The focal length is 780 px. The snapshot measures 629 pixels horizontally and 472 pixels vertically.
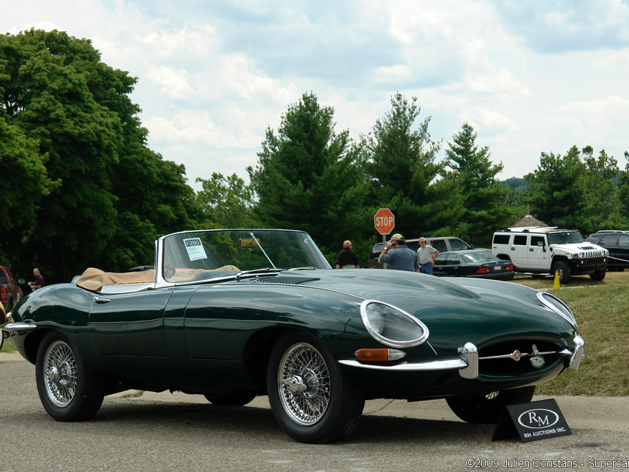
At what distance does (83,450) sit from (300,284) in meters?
1.76

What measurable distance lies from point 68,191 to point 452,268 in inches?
747

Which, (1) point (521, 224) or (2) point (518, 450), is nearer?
(2) point (518, 450)

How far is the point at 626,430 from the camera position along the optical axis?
5218mm

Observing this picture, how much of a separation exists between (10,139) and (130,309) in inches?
1212

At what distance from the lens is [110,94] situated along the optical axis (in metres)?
43.7

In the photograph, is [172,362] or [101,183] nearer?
[172,362]

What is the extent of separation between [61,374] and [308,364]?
110 inches

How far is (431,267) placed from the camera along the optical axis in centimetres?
2069

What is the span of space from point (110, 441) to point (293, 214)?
38.3m

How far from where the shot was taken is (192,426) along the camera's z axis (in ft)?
19.6

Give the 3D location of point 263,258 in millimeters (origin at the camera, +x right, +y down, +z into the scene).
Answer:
(-414, 185, 6334)

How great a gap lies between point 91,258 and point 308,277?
3633 cm

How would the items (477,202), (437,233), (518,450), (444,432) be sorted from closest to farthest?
(518,450) < (444,432) < (437,233) < (477,202)

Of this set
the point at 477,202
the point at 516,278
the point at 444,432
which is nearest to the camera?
the point at 444,432

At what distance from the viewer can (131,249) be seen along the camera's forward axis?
4068 cm

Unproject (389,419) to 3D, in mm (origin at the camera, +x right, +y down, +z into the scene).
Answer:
(580, 1415, 6033)

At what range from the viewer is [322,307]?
4751 millimetres

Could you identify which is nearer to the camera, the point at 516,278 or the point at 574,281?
the point at 574,281

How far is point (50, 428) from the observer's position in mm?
6072

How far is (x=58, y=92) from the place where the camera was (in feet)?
122

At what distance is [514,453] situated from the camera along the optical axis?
4.23m

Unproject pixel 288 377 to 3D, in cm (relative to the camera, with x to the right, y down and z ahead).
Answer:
(-17, 89, 492)
